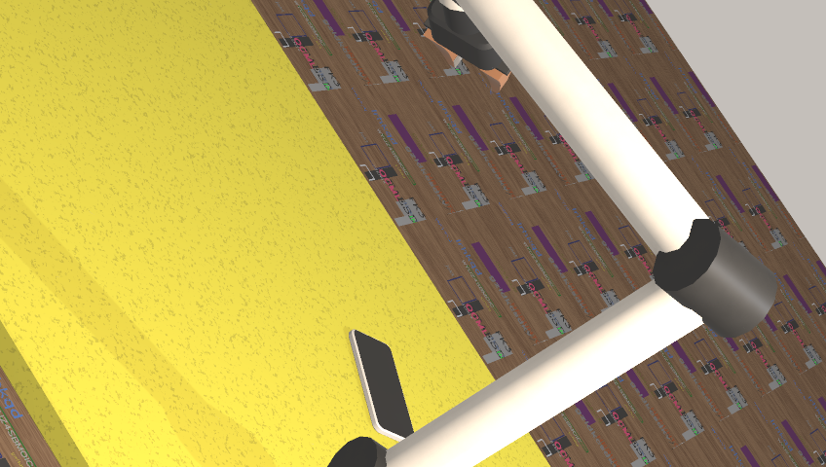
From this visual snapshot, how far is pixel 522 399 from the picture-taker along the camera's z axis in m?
2.145

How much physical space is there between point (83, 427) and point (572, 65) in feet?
1.857

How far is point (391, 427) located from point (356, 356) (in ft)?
0.313

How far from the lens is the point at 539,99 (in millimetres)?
2178

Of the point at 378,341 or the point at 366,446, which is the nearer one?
the point at 366,446

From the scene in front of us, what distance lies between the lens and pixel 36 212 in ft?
7.447

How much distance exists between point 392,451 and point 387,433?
0.308 meters

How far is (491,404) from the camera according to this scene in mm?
2163

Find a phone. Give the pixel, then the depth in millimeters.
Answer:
(381,386), 2584 millimeters

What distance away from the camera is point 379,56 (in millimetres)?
5243

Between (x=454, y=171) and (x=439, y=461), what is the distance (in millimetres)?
3020

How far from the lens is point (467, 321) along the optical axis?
480.5 cm

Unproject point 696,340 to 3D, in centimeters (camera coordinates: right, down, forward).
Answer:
(70.6, 26.5, 573.9)

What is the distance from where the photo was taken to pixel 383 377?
259.9 cm

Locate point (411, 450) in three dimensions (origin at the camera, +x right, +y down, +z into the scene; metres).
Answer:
(-0.001, 0.208, 2.212)

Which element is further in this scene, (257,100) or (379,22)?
(379,22)

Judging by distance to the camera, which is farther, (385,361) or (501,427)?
(385,361)

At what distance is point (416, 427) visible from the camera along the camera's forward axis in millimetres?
2610
